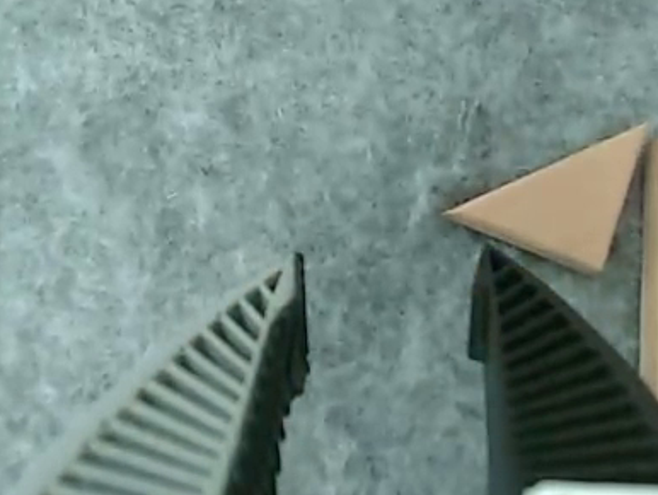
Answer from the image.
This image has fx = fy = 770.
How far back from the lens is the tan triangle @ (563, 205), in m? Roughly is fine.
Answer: Estimated at 0.15 meters.
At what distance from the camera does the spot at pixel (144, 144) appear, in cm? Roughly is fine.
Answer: Maybe 15 centimeters.
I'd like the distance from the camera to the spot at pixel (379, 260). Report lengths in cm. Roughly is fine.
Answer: I'd estimate 15 centimeters.
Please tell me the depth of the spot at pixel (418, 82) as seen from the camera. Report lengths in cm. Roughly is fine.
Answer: Roughly 16 centimeters from the viewpoint.
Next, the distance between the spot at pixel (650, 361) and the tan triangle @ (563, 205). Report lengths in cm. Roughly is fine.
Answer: Looks like 4 centimeters.
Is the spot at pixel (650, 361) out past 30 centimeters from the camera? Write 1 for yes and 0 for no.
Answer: 0
